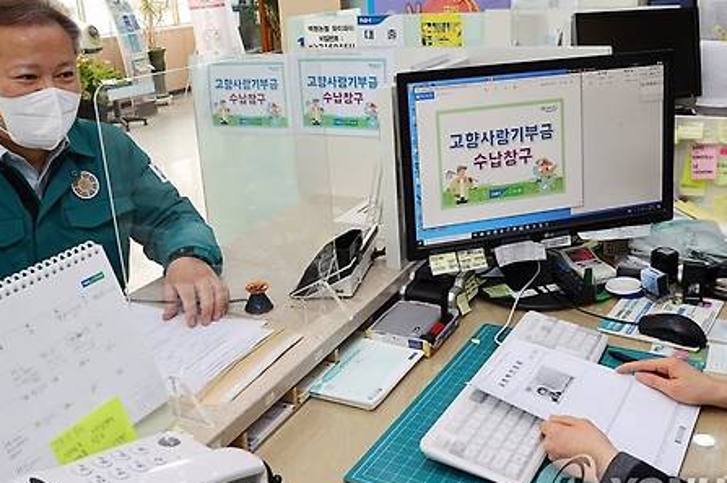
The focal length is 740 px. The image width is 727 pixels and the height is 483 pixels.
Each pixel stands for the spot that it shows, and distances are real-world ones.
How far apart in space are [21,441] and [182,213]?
1060mm

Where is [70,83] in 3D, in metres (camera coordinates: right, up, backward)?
(-0.70, 0.38, -1.78)

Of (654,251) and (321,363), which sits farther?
(654,251)

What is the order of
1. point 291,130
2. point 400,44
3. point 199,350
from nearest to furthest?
1. point 199,350
2. point 291,130
3. point 400,44

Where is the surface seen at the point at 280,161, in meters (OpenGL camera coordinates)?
(-0.25, 0.24, -2.22)

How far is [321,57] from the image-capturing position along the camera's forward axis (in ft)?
7.05

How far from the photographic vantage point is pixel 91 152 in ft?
6.16

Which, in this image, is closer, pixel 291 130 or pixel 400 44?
pixel 291 130

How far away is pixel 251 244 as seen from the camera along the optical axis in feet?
6.36

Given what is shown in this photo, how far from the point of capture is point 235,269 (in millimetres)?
1785

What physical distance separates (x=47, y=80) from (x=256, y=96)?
59 centimetres

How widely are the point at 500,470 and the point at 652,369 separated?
390 mm

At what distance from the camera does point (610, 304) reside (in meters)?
1.61

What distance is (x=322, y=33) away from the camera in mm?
3324

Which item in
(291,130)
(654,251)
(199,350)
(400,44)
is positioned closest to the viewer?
(199,350)

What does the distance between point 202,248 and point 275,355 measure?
17.3 inches

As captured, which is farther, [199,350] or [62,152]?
[62,152]

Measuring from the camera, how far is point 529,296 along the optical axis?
63.6 inches

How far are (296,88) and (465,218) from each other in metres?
0.81

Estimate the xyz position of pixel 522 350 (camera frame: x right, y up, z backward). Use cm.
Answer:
(29, -20, -134)

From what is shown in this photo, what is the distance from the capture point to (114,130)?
1.67 meters

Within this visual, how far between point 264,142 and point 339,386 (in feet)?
3.46

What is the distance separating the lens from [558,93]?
61.9 inches
